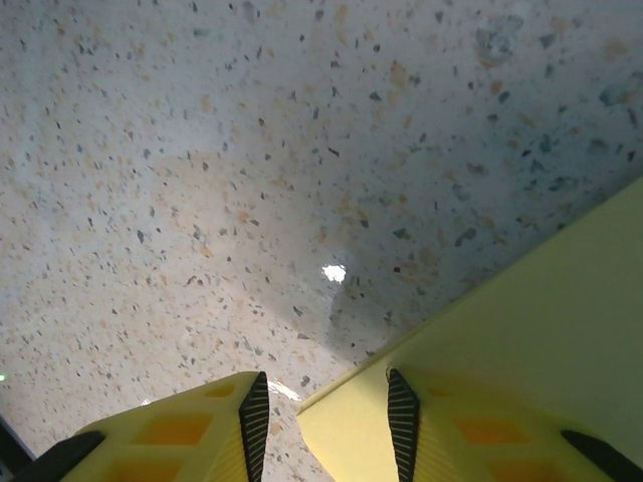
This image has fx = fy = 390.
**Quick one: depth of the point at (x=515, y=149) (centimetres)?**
~7.3 centimetres

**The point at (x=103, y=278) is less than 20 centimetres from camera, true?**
Yep

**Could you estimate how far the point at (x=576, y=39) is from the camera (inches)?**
~2.5 inches

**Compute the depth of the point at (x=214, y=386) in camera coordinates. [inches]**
~3.2 inches

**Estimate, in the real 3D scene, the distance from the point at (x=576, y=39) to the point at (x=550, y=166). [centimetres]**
~2.1 centimetres

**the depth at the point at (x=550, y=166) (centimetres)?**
~7.1 centimetres

